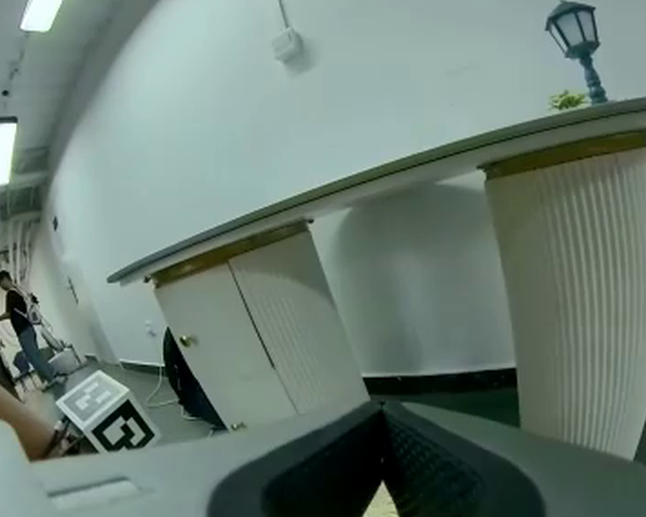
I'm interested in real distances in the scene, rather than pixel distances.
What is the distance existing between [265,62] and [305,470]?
3.659ft

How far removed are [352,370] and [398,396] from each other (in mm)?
418

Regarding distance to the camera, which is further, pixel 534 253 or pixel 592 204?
pixel 534 253

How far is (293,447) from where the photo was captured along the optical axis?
72mm

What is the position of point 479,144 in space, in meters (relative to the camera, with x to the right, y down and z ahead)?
(0.152, -0.118, 0.234)

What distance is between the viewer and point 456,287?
2.488ft

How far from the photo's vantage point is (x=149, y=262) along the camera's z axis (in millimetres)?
422

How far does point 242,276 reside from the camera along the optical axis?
498 millimetres

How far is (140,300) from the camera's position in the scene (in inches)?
69.51

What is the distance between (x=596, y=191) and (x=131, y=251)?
2.11 metres

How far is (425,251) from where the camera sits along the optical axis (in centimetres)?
77.9

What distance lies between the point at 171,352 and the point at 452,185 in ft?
4.38

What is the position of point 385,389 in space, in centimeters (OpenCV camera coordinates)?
(22.8, 50.7, 97.5)

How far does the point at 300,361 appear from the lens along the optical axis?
544mm

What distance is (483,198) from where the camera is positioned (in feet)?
2.16

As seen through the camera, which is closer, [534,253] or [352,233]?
[534,253]

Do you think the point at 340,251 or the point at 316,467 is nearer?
the point at 316,467

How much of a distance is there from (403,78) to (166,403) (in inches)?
78.54

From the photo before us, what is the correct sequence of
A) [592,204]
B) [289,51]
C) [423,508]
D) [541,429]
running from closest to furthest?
1. [423,508]
2. [592,204]
3. [541,429]
4. [289,51]

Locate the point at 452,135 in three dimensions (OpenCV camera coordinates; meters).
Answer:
(0.341, -0.343, 0.656)

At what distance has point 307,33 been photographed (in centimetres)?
77.1

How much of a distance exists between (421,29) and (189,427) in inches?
72.20

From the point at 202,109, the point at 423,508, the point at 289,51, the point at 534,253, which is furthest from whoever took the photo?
the point at 202,109
